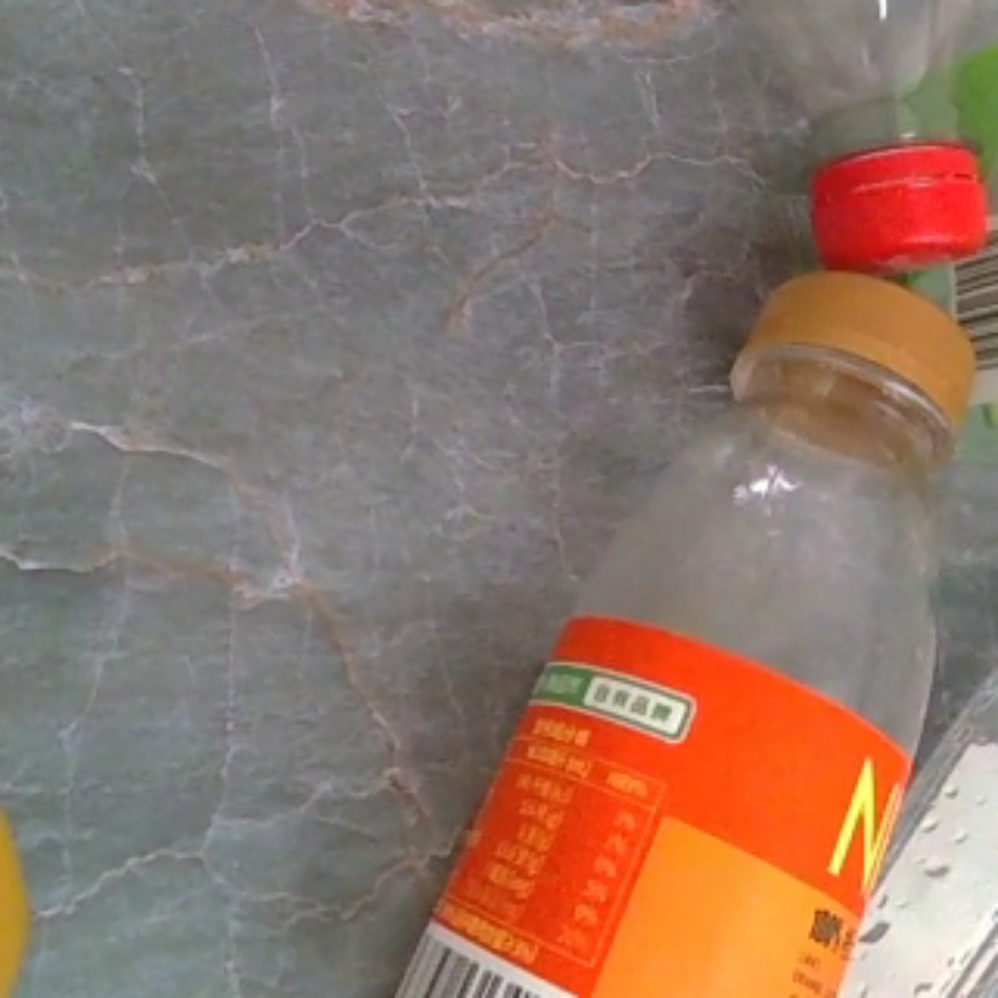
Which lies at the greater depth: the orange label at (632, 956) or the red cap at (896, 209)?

The farther one is the red cap.

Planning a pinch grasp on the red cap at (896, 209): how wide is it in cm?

Around 3.0 cm across.

